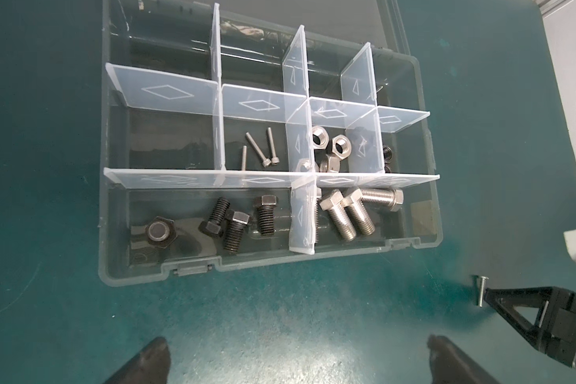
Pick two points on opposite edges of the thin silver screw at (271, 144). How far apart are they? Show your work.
True size ≈ 3.6 cm
Edges: (268, 127), (275, 164)
Apparent size = √((275 − 268)² + (164 − 127)²) = 38 px
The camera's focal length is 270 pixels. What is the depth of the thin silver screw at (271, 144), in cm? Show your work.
Distance = focal length × true size / apparent size = 270 × 3.6 / 38 = 25.6 cm
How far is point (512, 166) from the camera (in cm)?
42.2
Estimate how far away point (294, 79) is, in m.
0.255
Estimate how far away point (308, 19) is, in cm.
30.7
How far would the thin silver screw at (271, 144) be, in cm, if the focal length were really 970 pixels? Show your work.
Distance = focal length × true size / apparent size = 970 × 3.6 / 38 = 91.9 cm
